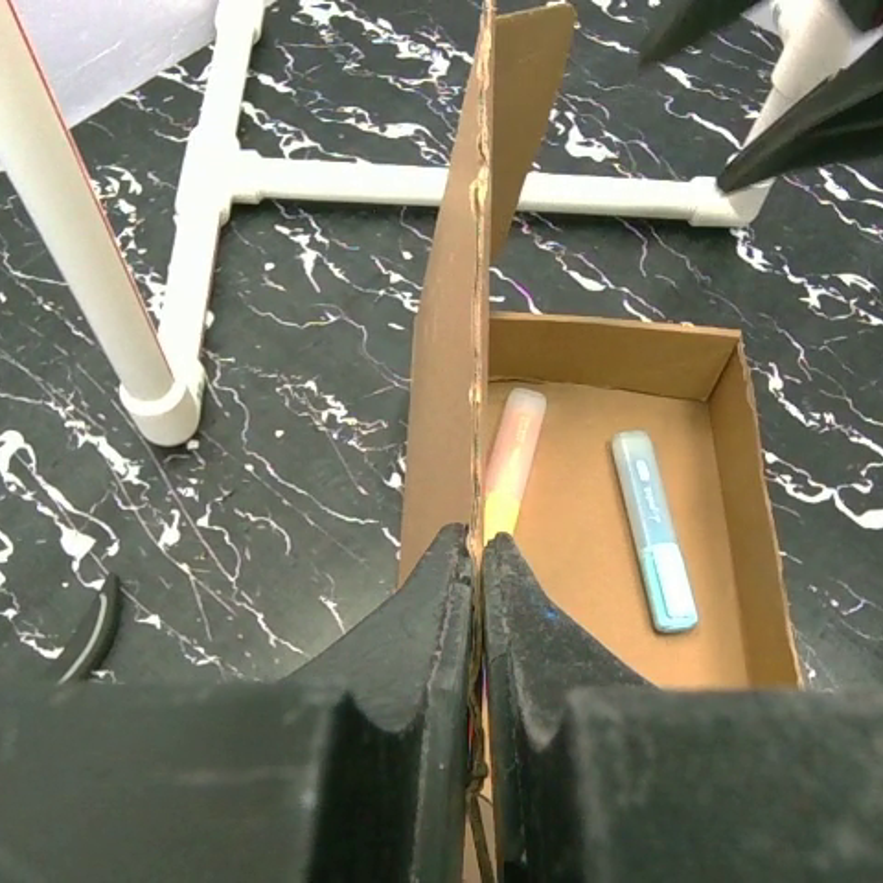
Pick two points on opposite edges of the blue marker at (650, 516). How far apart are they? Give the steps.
Real size ≈ 11.6 cm
Opposite edges: (630, 430), (678, 632)
Size in the image = sqrt((678 - 630)^2 + (632 - 430)^2) = 208 px
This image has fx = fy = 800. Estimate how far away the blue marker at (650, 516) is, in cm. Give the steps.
Distance from the camera = focal length * real size / size in the image = 800 * 11.6 / 208 = 44.6 cm
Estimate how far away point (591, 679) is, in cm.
7.9
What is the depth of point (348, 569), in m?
0.429
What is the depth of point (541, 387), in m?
0.487
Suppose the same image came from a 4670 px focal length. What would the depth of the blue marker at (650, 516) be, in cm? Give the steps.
Distance from the camera = focal length * real size / size in the image = 4670 * 11.6 / 208 = 260.4 cm
